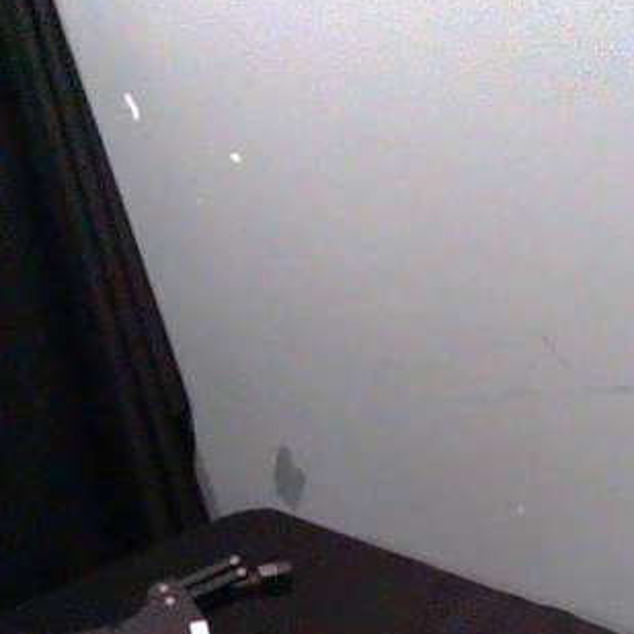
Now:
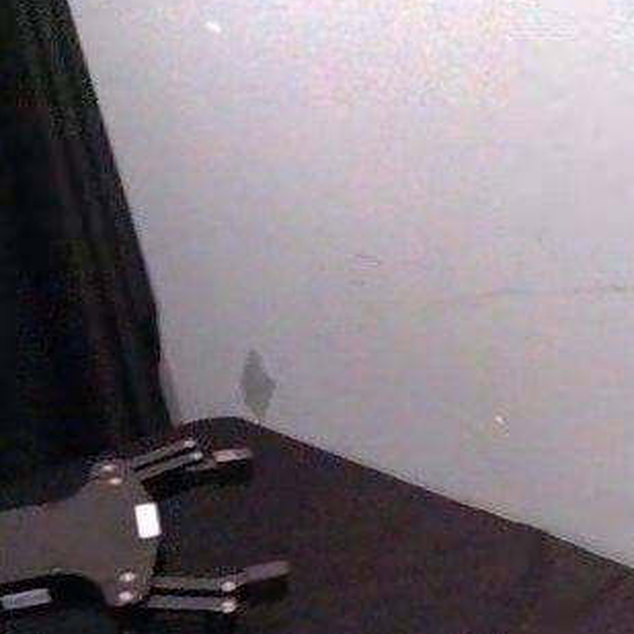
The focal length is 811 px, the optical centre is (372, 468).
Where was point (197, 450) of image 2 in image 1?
[242, 566]
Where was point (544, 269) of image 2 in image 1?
[552, 372]
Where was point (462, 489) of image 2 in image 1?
[489, 573]
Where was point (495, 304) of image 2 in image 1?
[509, 403]
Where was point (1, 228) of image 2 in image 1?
[43, 342]
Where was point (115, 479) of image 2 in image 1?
[170, 598]
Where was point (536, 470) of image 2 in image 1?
[558, 555]
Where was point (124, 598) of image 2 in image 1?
out of view
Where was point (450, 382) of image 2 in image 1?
[471, 474]
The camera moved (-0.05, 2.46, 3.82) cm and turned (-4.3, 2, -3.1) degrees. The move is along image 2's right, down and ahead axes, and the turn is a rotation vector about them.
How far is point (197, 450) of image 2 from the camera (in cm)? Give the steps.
Match in image 1: (242, 566)
Lens distortion: small
Without the rotation = (242, 566) rotated by (4.3, -2, 3.1) degrees = (210, 497)
Disparity in y = 497 - 450 = 47 px
Pixels from centre = 497 - 468 = 29 px
Depth = (focal length * move down - pixels from centre * move ahead) / disparity = (811 * 2.46 - 29 * 3.82) / 47 = (1995.06 - 110.78) / 47 = 1884.28 / 47 = 40.1 cm
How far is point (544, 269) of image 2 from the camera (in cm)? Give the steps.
Match in image 1: (552, 372)
Lens distortion: small
Without the rotation = (552, 372) rotated by (4.3, -2, 3.1) degrees = (531, 320)
Disparity in y = 320 - 269 = 51 px
Pixels from centre = 320 - 468 = -148 px
Depth = (focal length * move down - pixels from centre * move ahead) / disparity = (811 * 2.46 - (-148) * 3.82) / 51 = (1995.06 - (-565.36)) / 51 = 2560.42 / 51 = 50.2 cm
